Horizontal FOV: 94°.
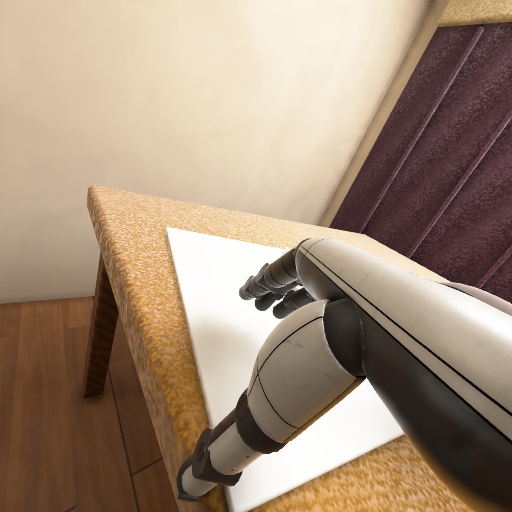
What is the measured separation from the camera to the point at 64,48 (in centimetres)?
73.2

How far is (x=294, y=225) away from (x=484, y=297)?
0.668 meters

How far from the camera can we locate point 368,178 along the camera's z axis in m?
1.667

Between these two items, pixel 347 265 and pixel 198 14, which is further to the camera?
pixel 198 14

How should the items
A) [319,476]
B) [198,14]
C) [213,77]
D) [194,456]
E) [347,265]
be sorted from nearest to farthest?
1. [347,265]
2. [194,456]
3. [319,476]
4. [198,14]
5. [213,77]

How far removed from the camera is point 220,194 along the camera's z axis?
133.3 centimetres

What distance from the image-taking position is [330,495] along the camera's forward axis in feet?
0.606

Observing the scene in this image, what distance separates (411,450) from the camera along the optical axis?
0.248 meters

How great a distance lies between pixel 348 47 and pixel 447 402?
177.4cm

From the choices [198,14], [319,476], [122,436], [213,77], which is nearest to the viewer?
[319,476]

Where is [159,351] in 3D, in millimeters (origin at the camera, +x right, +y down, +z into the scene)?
(-97, 96, 239)

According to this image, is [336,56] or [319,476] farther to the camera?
[336,56]

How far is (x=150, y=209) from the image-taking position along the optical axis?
549 mm

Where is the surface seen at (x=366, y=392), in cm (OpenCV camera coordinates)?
(13.5, 16.6, 28.9)

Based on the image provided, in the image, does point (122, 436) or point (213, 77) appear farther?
point (213, 77)

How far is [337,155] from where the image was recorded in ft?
5.660

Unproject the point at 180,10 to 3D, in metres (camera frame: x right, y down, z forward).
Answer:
(-0.266, -0.866, 0.836)

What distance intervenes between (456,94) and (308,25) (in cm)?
91.3

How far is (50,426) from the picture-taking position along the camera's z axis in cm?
72.3

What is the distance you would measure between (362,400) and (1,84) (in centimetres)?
118.4

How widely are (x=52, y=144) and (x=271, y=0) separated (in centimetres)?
103.2

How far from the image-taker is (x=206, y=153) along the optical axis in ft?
3.814

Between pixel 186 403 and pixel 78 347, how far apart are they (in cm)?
103.6
